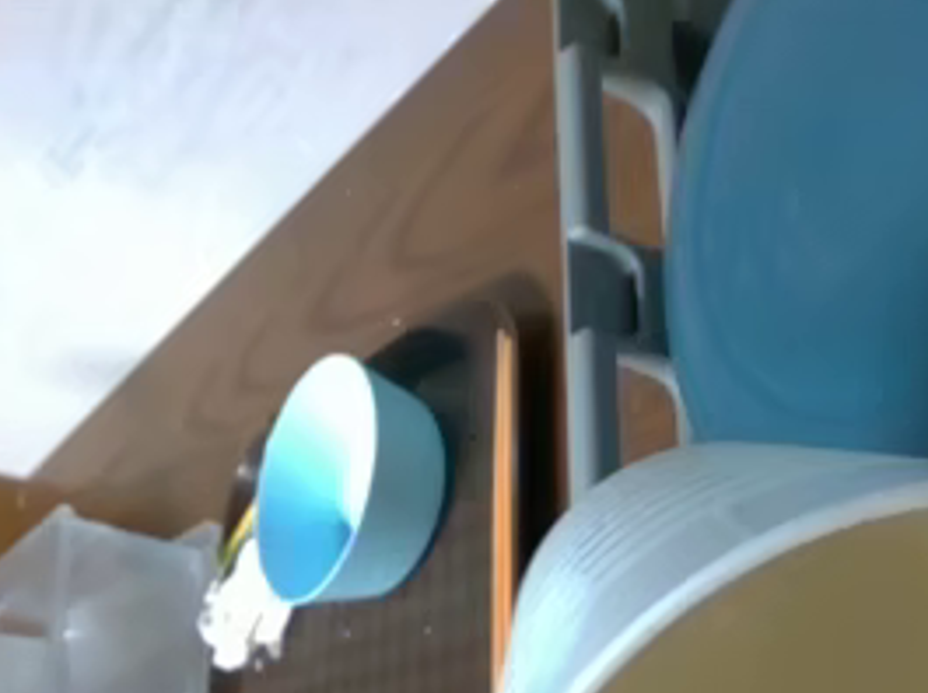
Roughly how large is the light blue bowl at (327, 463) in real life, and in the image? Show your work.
Real size ≈ 10.7 cm
Edges: (335, 599), (367, 374)
Size in the image = √((367 − 335)² + (599 − 374)²) = 227 px
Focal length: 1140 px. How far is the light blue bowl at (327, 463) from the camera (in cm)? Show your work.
Depth = focal length × real size / size in the image = 1140 × 10.7 / 227 = 53.7 cm
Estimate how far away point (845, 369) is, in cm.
21.9
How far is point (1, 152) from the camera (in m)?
0.731
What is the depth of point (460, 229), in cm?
56.8
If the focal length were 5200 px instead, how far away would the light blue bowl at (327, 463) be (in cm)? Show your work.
Depth = focal length × real size / size in the image = 5200 × 10.7 / 227 = 245.1 cm
